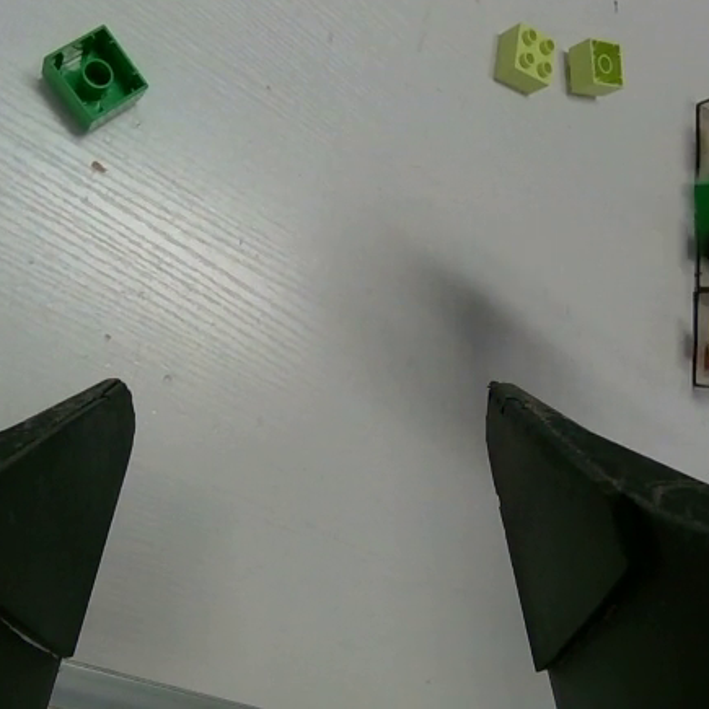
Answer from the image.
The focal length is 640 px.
> Tell me the width of the small dark green lego at (x=90, y=72) in the real world. In mm, please.
35
> Tell me the width of the pale green brick at (x=525, y=64) in the real world. In mm, please.
37
> Which object lies further away from the lens, the pale green brick at (x=525, y=64) or the small dark green lego at (x=90, y=72)?
pale green brick
